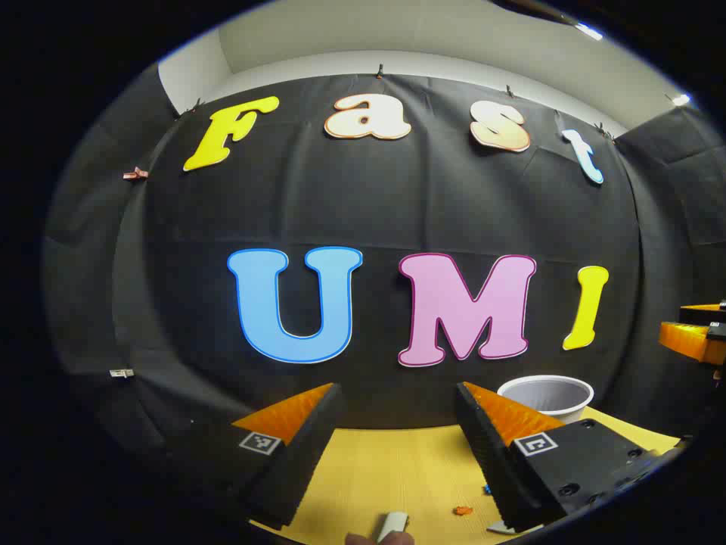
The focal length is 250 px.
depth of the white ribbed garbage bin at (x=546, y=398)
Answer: Maybe 40.7 cm.
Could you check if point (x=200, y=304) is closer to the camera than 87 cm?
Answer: Yes
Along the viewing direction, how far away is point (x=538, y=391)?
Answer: About 42.7 cm.
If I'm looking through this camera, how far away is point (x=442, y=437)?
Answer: I'd say 47.2 cm.
